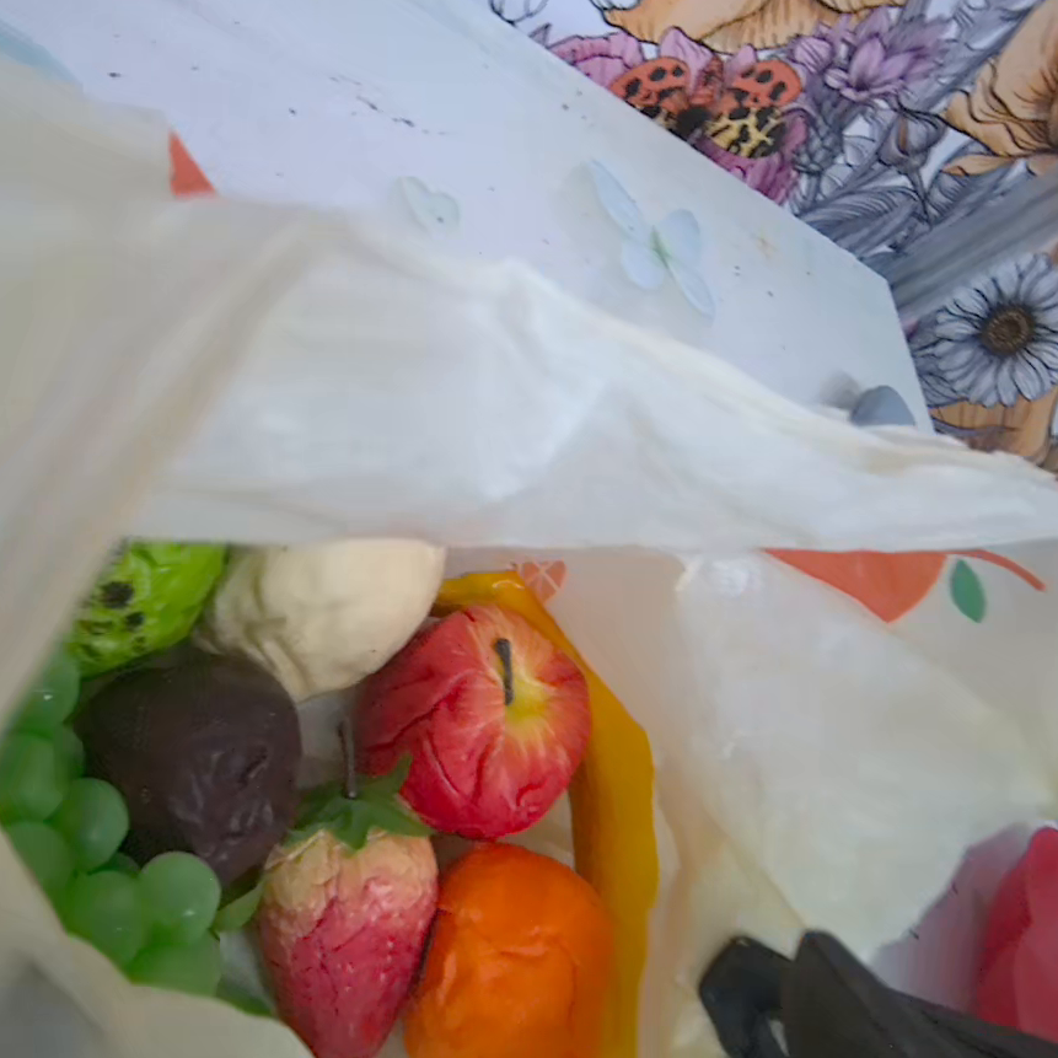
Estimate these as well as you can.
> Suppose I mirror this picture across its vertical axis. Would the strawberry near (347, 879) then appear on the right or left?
right
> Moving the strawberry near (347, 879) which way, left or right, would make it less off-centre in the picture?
right
